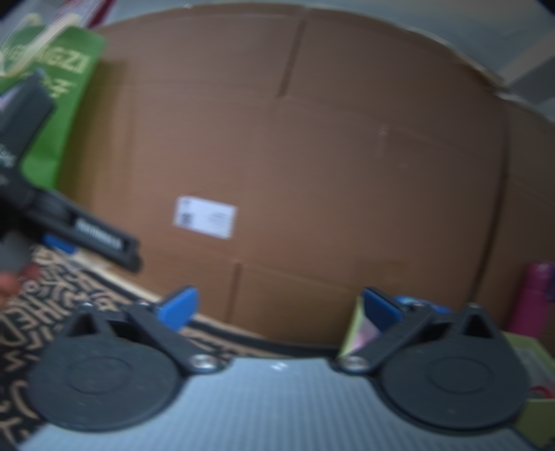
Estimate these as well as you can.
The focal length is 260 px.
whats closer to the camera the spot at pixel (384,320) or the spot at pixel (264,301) The spot at pixel (384,320)
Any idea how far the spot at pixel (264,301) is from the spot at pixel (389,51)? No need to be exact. About 40 cm
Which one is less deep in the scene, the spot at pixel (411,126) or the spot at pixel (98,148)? The spot at pixel (411,126)
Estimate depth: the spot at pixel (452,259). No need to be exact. About 30 cm
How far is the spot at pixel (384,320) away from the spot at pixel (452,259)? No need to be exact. About 29 cm
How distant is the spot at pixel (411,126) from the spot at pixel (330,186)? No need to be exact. About 14 cm
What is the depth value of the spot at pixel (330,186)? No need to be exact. About 31 cm
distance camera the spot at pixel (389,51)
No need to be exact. About 27 cm
